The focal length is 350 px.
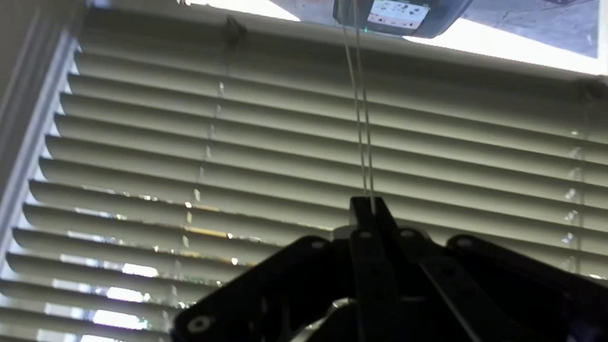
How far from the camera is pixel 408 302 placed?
0.094 metres

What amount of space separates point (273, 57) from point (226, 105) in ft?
0.229

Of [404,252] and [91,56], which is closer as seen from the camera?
[404,252]

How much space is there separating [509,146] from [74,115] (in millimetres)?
444

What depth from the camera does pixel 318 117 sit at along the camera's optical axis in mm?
359

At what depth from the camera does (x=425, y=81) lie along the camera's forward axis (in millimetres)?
357

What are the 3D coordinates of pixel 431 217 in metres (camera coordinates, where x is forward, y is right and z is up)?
(0.334, 0.119, -0.043)

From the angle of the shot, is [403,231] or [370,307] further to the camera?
[403,231]

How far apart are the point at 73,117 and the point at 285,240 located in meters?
0.251

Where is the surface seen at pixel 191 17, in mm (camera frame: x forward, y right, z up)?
(366, -121, 164)

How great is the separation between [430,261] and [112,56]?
38.2 cm

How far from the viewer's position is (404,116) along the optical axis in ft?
1.166

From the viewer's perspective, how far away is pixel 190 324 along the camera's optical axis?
0.085 meters

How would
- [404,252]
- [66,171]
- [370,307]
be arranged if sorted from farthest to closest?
[66,171] > [404,252] > [370,307]

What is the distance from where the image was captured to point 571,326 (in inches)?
3.70

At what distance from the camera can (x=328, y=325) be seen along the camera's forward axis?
0.287 ft

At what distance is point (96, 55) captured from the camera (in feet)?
1.187
